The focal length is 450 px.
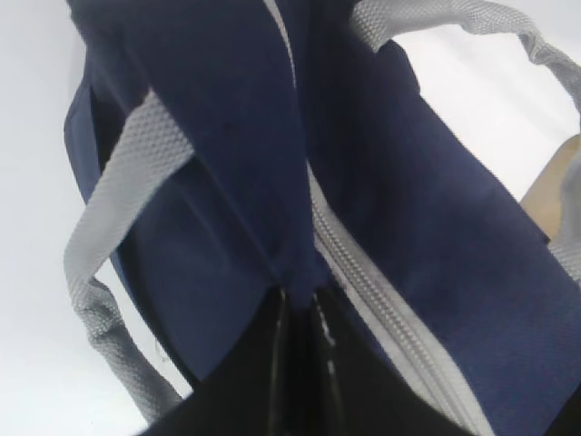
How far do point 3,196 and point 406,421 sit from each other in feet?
1.09

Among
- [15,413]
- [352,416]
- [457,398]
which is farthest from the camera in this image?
[15,413]

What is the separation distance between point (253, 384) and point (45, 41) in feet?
1.10

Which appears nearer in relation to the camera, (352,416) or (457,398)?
(352,416)

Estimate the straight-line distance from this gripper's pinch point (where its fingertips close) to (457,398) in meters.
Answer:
0.06

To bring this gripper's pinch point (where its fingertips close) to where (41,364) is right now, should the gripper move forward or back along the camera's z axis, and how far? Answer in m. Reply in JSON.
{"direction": "forward", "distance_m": 0.191}

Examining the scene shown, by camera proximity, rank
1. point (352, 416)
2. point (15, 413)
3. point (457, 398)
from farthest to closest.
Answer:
point (15, 413), point (457, 398), point (352, 416)

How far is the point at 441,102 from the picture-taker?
0.37 m

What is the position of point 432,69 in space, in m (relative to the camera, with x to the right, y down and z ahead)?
(0.117, -0.111, 0.371)

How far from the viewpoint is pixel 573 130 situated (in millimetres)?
388

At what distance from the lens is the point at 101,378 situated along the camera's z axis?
316 millimetres

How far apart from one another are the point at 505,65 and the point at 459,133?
73 mm

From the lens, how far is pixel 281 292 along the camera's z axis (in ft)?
0.36

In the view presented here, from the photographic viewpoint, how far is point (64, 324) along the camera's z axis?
12.39 inches

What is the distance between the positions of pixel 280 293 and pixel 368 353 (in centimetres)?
3.1

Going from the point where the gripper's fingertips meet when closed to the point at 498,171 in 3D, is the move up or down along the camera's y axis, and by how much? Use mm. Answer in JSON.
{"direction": "up", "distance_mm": 62}

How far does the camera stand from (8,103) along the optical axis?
31.8 centimetres

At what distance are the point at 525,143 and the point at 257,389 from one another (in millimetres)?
378

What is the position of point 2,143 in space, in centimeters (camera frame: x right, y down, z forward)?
(-20.2, -4.2, 31.6)

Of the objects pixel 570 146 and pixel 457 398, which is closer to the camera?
pixel 457 398

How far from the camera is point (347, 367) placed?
8.0 centimetres

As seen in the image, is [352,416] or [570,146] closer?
[352,416]

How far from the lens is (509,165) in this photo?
0.38 metres

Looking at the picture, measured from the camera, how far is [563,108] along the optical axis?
1.274 feet

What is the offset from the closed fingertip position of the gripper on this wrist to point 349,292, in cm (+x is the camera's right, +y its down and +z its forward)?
(1.5, -0.8, 1.5)

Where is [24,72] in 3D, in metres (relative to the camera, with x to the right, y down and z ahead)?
(-0.189, -0.093, 0.320)

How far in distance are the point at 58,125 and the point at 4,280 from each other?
0.11 meters
